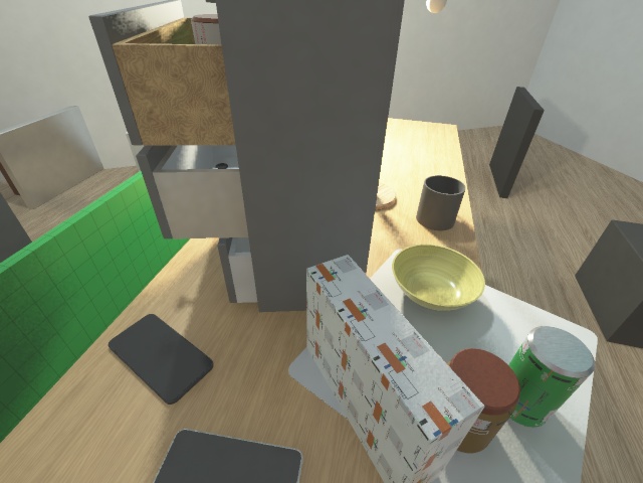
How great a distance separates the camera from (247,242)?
0.64 metres

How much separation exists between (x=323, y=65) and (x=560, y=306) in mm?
1843

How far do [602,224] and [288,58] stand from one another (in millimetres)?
2689

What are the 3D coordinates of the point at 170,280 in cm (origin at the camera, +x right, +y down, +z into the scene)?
(-27.5, 7.0, 61.6)

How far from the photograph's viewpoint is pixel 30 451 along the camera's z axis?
0.39 metres

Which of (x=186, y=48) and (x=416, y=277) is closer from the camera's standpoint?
(x=186, y=48)

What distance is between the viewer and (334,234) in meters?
0.47

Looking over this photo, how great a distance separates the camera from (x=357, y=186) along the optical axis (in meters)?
0.43

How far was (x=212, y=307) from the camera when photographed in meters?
0.57

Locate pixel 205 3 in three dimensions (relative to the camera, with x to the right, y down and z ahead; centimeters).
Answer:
(-79.0, -161.7, 230.2)

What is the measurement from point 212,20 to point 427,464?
55.3 cm

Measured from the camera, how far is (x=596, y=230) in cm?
218.5

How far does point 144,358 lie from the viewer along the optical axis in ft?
1.58

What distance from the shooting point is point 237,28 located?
1.033ft

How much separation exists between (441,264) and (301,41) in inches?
17.99

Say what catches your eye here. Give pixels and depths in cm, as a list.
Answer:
- phone (161, 357): 48.2 cm
- box (385, 375): 29.9 cm
- can (548, 372): 36.2 cm
- bowl (437, 277): 62.8 cm

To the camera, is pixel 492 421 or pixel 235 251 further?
pixel 235 251

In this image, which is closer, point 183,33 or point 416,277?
point 183,33
